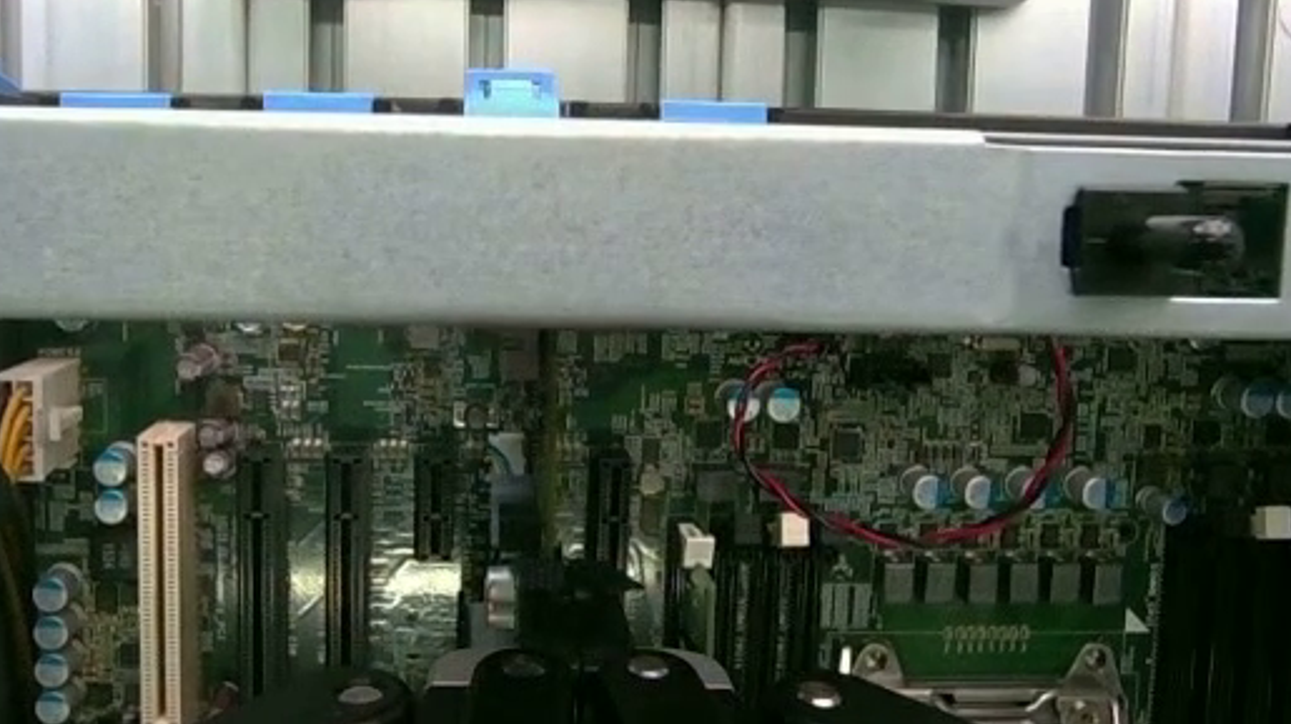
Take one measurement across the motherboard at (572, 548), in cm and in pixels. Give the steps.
Actual size ≈ 27.4 cm
Opposite edges: (35, 541), (1163, 557)
Apparent size = sqrt((1163 - 35)^2 + (557 - 541)^2) = 1128 px
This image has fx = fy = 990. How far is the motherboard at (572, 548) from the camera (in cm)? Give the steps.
Distance from the camera = focal length * actual size / apparent size = 990 * 27.4 / 1128 = 24.0 cm
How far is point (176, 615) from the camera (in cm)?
22.4
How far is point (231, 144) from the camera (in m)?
0.08
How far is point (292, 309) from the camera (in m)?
0.08
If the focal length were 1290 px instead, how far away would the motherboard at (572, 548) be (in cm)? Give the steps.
Distance from the camera = focal length * actual size / apparent size = 1290 * 27.4 / 1128 = 31.3 cm
